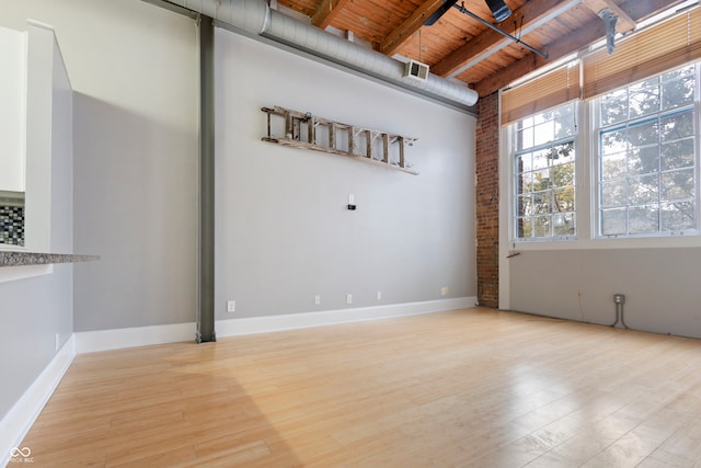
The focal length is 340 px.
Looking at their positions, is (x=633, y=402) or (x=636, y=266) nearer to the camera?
(x=633, y=402)

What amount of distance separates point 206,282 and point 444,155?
4.36m

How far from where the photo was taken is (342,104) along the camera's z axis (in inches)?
187

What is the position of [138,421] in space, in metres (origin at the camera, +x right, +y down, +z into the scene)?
(-1.18, 1.04, 1.88)

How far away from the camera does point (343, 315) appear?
4621 mm

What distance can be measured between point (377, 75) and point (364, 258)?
2.73 m

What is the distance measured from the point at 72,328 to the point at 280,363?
78.8 inches

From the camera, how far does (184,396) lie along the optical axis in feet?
7.23

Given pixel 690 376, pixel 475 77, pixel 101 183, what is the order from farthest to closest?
pixel 475 77, pixel 101 183, pixel 690 376

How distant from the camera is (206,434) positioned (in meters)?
1.73

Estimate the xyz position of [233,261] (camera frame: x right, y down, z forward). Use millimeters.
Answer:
(-1346, 316, 3898)

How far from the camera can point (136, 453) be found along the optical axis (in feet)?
5.17

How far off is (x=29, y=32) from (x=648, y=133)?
6314 mm

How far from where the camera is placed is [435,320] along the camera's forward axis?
4.82 meters

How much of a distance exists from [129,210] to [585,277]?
18.9ft

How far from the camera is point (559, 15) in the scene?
4.46 m

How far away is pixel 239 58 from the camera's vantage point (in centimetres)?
400

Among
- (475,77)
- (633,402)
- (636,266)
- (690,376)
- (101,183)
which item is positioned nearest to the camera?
(633,402)

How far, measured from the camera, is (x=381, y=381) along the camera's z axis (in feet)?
8.07

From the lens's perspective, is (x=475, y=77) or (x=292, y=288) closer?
(x=292, y=288)

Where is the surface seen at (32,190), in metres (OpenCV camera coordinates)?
(-2.15, -0.30, 2.28)

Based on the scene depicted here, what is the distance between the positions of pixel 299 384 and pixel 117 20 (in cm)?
390

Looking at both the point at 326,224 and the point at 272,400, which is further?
the point at 326,224
